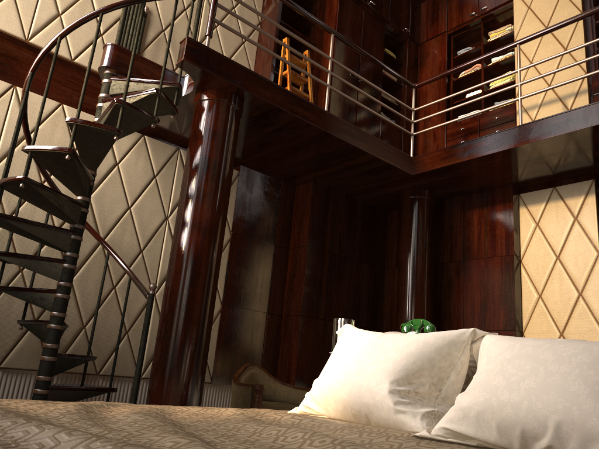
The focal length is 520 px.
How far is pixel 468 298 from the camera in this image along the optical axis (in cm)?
442

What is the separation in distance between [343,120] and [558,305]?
2.15 metres

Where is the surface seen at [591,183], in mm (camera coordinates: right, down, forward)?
(2247, -317, 3990)

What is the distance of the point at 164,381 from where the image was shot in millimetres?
2834

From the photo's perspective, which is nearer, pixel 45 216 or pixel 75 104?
pixel 45 216

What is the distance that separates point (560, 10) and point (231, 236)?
3.49 m

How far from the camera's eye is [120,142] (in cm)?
381

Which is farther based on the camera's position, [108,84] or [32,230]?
[108,84]

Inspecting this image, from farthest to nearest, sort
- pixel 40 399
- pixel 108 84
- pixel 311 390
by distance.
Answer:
pixel 108 84 → pixel 40 399 → pixel 311 390

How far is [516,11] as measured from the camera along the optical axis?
490 cm

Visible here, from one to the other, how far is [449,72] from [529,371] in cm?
378

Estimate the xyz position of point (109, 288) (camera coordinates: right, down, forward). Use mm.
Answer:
(-1316, 444, 3596)

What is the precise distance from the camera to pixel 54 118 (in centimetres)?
352

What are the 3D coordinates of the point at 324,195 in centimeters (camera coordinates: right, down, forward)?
(23, -27, 479)

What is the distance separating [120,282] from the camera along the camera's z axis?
12.0ft

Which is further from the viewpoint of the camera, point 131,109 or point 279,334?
point 279,334

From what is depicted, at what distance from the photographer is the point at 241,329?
14.0 ft

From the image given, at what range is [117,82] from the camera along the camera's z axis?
321cm

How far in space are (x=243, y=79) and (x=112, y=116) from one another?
2.85 ft

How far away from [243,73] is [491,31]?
10.9 feet

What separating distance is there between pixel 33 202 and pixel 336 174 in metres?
2.47

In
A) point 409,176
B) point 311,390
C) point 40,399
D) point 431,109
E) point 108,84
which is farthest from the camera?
point 431,109

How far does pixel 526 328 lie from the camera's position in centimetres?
408
